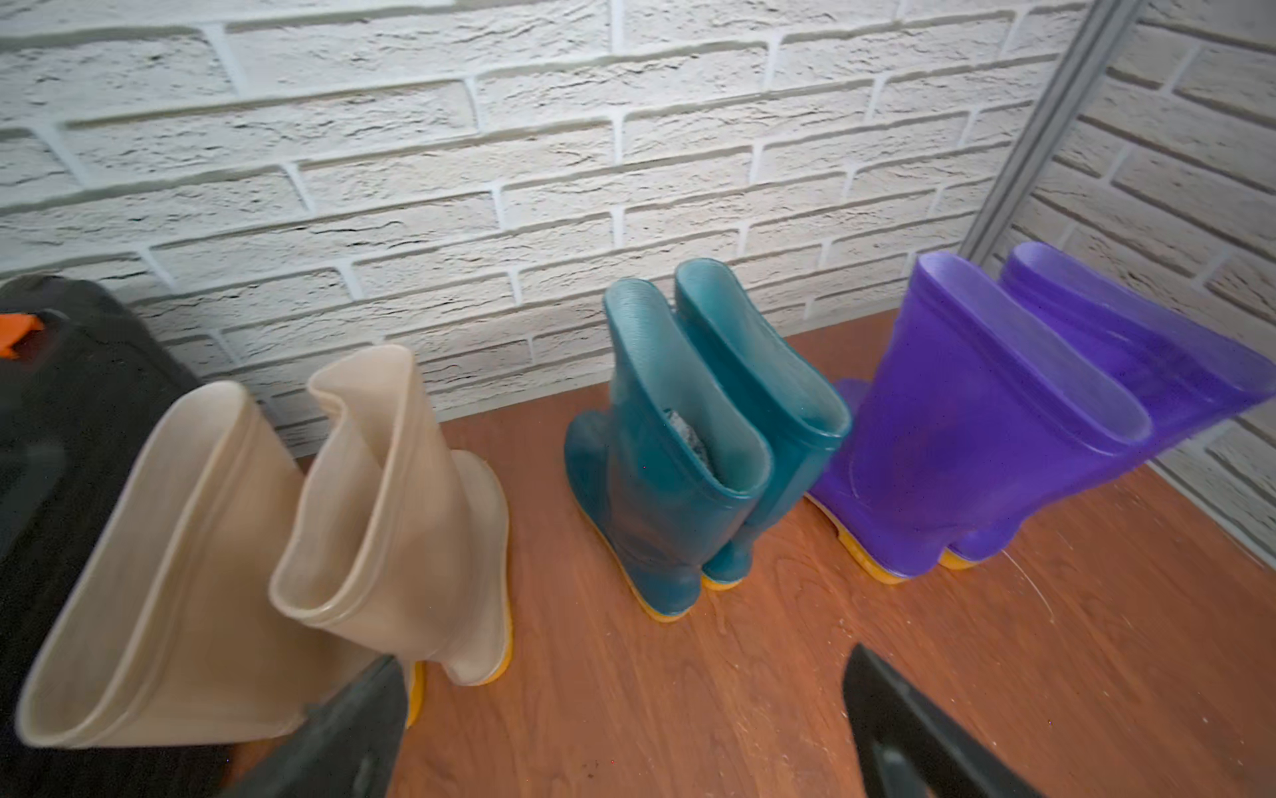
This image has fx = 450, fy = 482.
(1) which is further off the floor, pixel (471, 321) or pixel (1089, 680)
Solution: It's pixel (471, 321).
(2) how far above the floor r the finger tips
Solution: The tips are 35.1 cm up.
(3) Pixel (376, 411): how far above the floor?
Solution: It's 24.7 cm up.
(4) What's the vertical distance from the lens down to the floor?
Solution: It's 45.6 cm up.
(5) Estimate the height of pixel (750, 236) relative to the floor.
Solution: It's 14.3 cm up.
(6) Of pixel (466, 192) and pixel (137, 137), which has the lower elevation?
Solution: It's pixel (466, 192).
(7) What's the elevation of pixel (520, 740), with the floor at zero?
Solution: It's 0.0 cm up.
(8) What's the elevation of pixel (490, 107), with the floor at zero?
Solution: Its height is 31.8 cm.
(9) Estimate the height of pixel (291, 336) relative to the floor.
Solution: It's 13.4 cm up.
